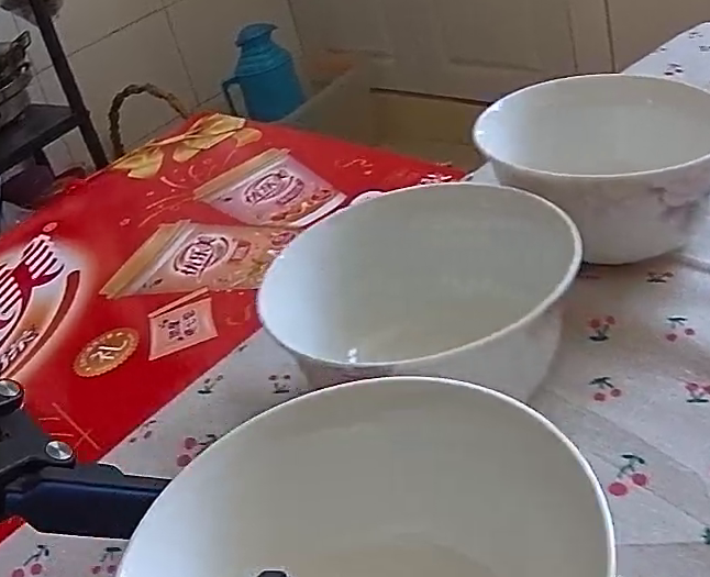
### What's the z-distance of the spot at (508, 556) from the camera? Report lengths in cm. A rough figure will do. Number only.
16

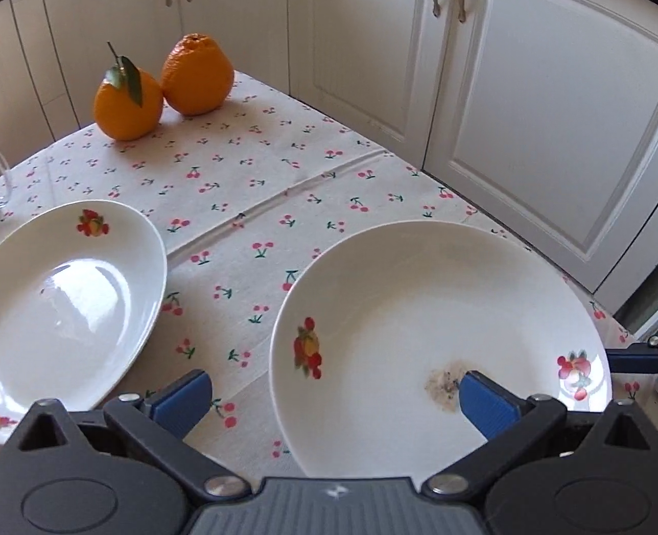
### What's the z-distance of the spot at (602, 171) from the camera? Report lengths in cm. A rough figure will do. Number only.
63

